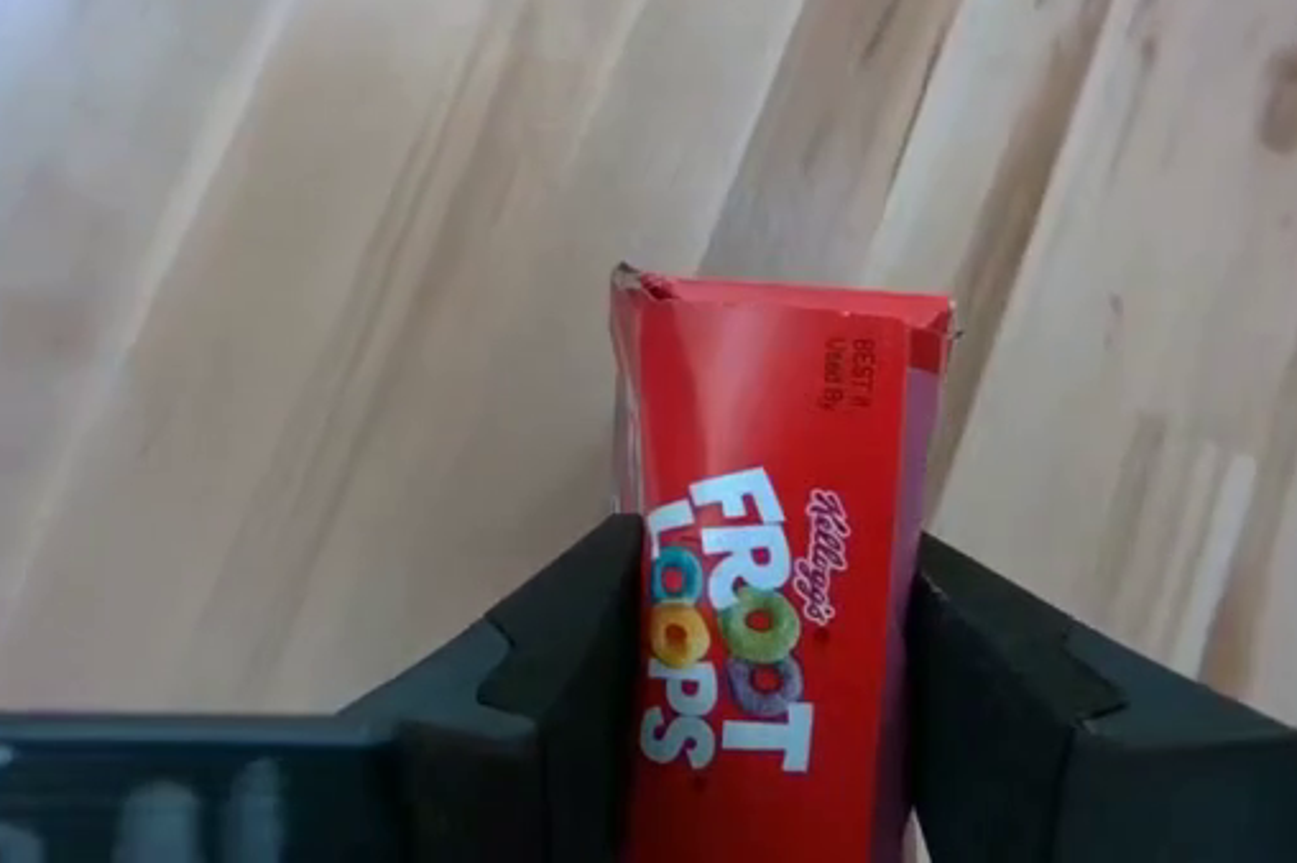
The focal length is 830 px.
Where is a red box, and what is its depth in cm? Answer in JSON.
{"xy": [779, 376], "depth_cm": 8.3}
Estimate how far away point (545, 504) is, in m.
0.23
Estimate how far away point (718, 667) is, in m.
0.08
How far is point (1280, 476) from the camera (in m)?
0.24
